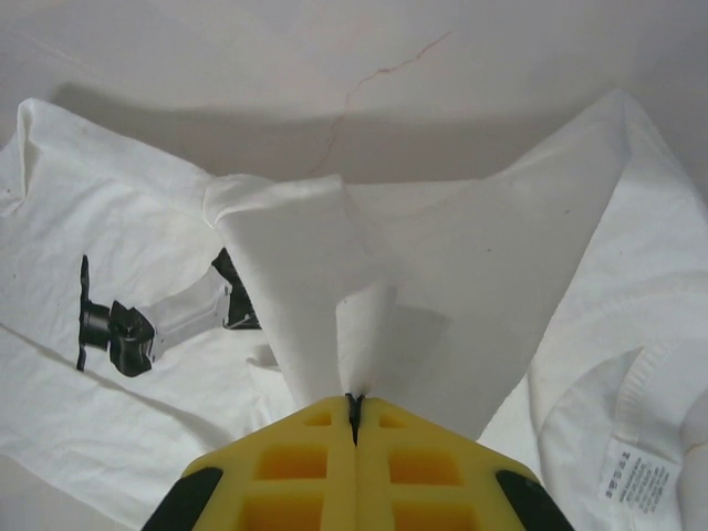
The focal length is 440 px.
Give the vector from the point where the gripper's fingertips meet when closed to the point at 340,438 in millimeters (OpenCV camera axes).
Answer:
(-3, -5, -22)

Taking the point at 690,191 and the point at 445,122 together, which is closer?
the point at 690,191

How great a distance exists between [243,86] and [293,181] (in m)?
0.102

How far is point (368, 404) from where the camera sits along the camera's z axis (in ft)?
0.280

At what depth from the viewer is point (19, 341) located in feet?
1.424

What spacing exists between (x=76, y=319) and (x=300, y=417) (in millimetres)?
399

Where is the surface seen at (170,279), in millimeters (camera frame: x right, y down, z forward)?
(-144, 11, 344)

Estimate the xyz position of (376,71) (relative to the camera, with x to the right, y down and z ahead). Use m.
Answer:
(0.016, -0.123, 0.274)

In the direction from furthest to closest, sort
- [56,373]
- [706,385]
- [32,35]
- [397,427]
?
[32,35] > [56,373] > [706,385] > [397,427]

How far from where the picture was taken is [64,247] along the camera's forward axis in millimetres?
409

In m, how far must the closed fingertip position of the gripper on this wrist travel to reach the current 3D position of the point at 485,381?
0.136

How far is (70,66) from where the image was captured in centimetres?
42.3

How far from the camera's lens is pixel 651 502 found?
0.658ft

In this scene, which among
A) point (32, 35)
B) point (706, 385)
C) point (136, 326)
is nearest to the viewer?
point (706, 385)

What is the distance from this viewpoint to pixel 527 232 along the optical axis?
223 mm

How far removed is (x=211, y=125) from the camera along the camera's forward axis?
33.4 centimetres

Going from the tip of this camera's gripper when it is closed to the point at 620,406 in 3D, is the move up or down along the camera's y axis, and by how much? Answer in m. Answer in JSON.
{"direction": "down", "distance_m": 0.034}

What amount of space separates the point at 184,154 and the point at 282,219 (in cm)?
13.6

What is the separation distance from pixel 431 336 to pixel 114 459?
308 mm

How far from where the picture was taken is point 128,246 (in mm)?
369

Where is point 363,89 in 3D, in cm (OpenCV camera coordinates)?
(0.7, -11.3, 27.8)

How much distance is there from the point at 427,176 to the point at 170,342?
0.768ft

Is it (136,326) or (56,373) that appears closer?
(136,326)

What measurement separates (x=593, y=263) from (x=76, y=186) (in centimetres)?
43.3

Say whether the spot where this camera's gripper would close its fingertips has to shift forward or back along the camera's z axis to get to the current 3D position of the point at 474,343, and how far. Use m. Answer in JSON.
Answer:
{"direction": "forward", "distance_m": 0.126}

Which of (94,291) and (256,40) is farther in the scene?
(94,291)

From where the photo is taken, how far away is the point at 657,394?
201 millimetres
